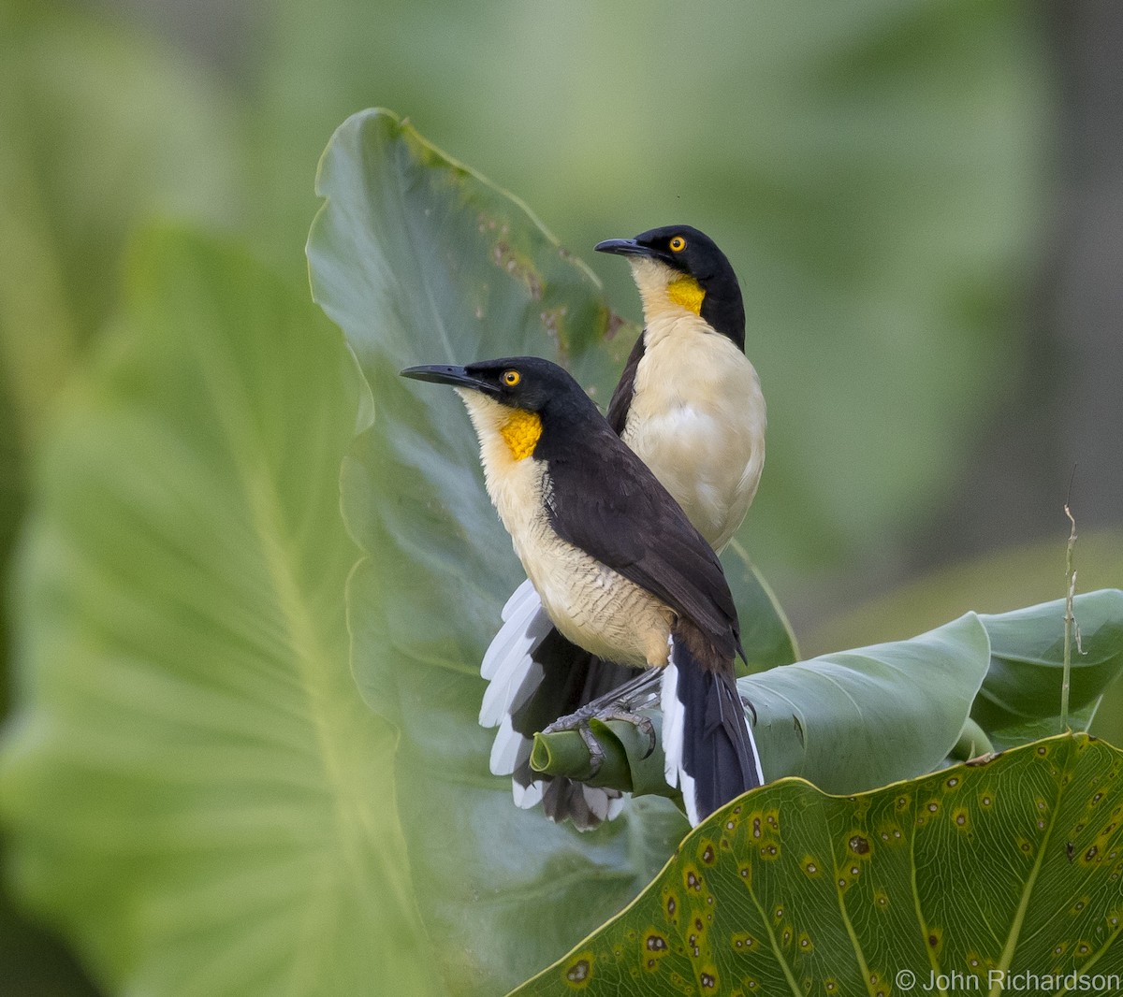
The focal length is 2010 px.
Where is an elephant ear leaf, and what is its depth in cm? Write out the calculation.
Location: (449, 536)
Edge pixels: (395, 118), (517, 980)
Size in the image = √((517 - 395)² + (980 - 118)²) = 871 px
Actual size ≈ 30.3 cm
Distance from the camera = focal length · actual size / size in the image = 2010 · 30.3 / 871 = 69.9 cm
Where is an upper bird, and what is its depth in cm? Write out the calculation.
Location: (681, 449)
Edge pixels: (520, 804), (726, 261)
Size in the image = √((726 - 520)² + (804 - 261)²) = 581 px
Actual size ≈ 20.2 cm
Distance from the camera = focal length · actual size / size in the image = 2010 · 20.2 / 581 = 69.9 cm
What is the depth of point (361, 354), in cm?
65.1
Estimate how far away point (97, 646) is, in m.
0.666
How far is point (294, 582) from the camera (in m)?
0.659
